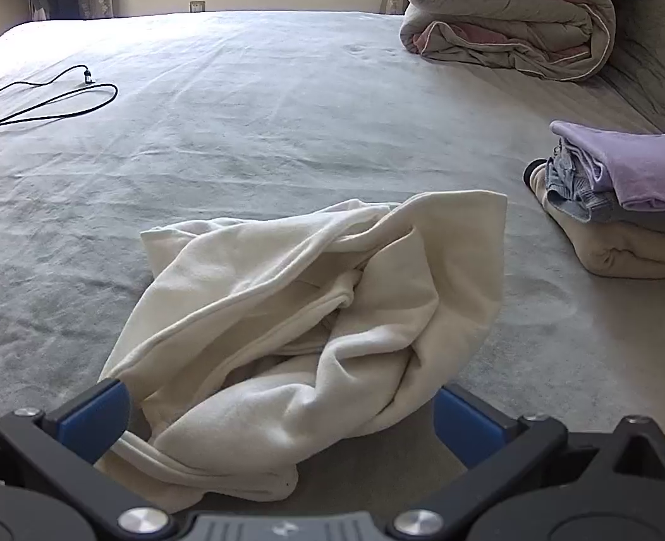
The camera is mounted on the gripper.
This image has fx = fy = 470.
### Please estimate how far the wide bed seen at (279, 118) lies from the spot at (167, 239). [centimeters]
33.2

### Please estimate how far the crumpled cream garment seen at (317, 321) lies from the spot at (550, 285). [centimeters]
23.4

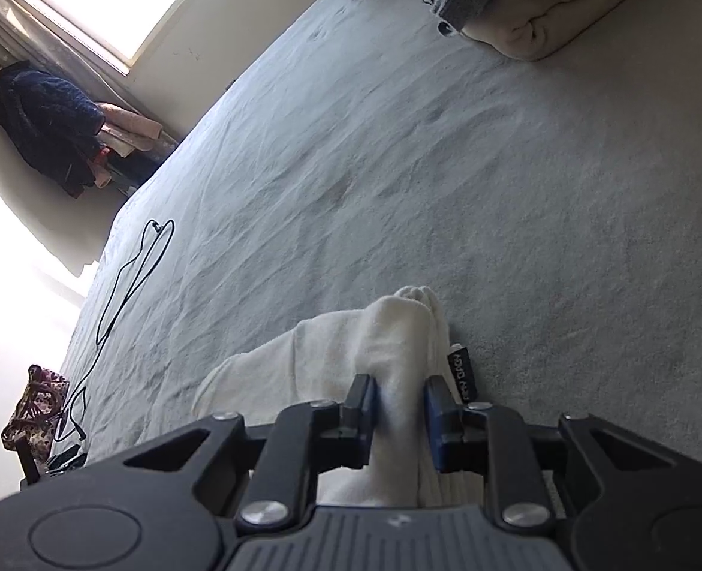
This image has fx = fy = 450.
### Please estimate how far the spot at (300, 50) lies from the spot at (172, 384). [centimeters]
76.5

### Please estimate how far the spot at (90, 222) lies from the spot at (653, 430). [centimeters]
285.4

